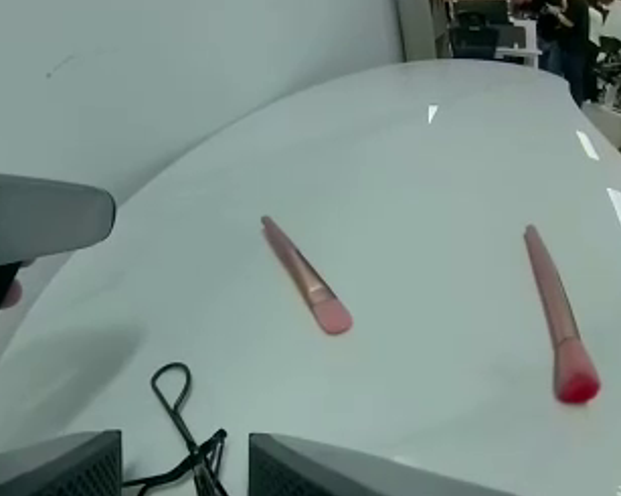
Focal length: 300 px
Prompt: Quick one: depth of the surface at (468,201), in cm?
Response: 26.4

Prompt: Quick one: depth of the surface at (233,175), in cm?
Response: 36.4

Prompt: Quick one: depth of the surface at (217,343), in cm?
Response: 17.1

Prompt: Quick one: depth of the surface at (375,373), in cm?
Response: 15.2

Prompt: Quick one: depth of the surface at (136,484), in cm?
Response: 10.3

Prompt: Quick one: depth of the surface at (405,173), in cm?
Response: 31.3

